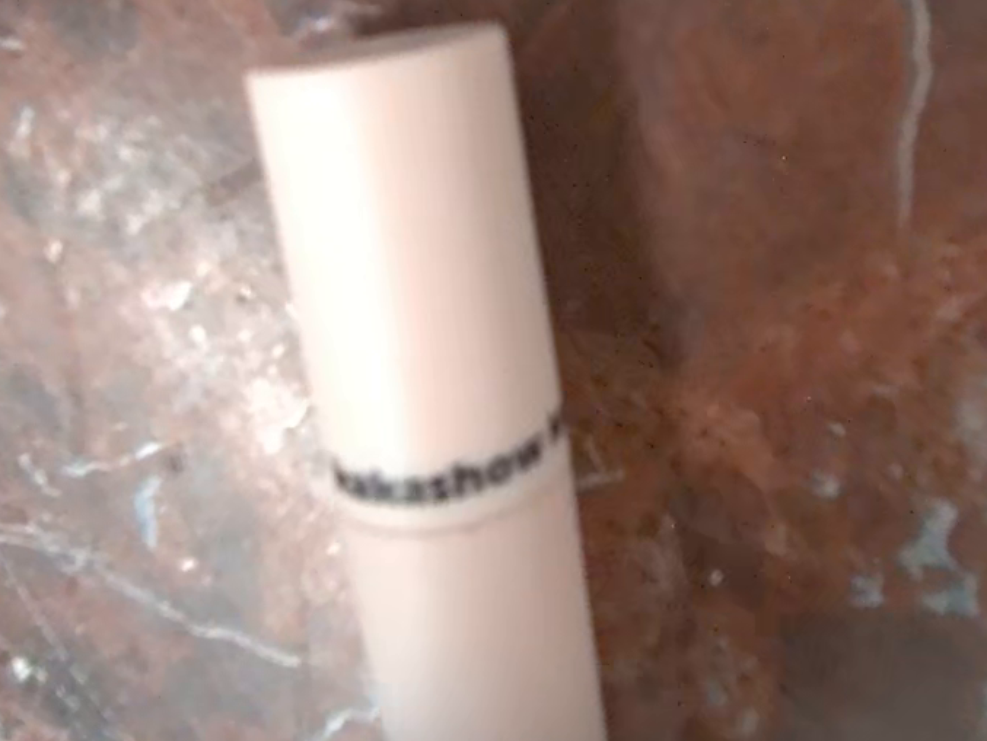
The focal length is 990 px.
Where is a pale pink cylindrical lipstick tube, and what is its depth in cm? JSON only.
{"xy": [455, 502], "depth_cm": 7.0}
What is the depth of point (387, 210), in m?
0.07
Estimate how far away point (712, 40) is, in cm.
7.5
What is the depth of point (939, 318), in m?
0.08
